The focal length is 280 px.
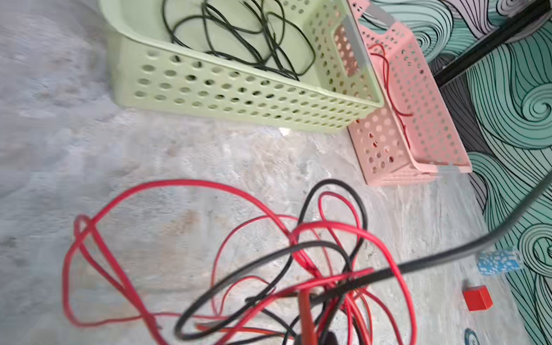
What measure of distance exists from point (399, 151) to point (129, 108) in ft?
0.98

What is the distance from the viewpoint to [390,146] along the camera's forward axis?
357 mm

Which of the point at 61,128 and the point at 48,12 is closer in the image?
the point at 61,128

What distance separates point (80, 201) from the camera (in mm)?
213

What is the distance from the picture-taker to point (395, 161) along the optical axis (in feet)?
1.15

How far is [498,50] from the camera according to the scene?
666 millimetres

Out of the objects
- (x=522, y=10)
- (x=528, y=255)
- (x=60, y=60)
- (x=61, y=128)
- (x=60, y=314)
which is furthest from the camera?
(x=522, y=10)

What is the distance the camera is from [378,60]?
0.56 m

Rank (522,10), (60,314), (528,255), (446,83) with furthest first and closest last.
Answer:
(446,83) > (522,10) > (528,255) > (60,314)

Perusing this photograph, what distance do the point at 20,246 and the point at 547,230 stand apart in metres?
0.84

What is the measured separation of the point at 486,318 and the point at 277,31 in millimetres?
567

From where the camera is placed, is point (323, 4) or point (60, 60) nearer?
point (60, 60)

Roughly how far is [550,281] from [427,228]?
375mm

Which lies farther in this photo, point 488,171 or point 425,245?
point 488,171

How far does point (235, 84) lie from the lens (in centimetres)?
25.0

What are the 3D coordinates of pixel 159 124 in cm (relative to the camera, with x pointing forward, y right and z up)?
(26.7, -10.1, 3.9)

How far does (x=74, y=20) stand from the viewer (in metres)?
0.27

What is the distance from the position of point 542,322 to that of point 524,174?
1.032 feet

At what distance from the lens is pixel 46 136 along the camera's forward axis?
22.1 centimetres

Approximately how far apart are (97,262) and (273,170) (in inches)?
6.70

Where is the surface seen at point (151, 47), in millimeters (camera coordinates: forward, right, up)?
(198, -79, 76)

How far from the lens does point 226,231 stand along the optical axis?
10.09 inches

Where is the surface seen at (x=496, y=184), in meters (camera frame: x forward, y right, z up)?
(0.636, 0.563, -0.027)
